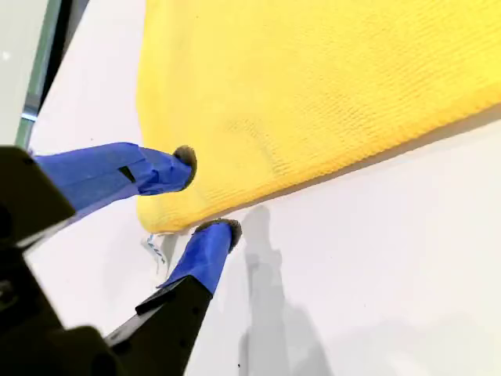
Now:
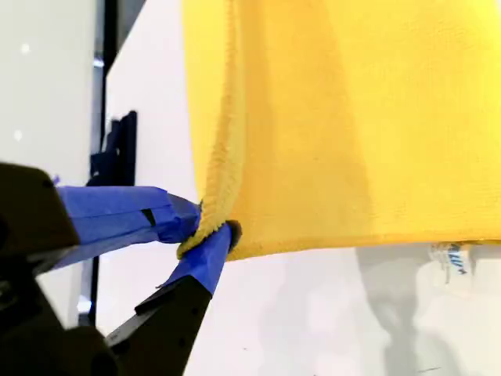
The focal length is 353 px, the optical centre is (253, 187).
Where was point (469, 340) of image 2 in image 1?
hidden
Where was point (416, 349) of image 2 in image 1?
hidden
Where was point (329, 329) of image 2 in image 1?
[110, 329]
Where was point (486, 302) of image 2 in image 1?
hidden
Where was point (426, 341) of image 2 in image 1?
hidden
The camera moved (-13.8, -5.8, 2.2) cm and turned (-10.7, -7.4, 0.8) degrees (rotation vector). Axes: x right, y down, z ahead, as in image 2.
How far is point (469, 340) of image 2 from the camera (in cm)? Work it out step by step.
Same point in image 1: hidden, so can't triangulate
Depth by eye ~ 20.3 cm
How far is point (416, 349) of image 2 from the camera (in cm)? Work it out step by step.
Same point in image 1: hidden, so can't triangulate
Depth by eye ~ 22.9 cm
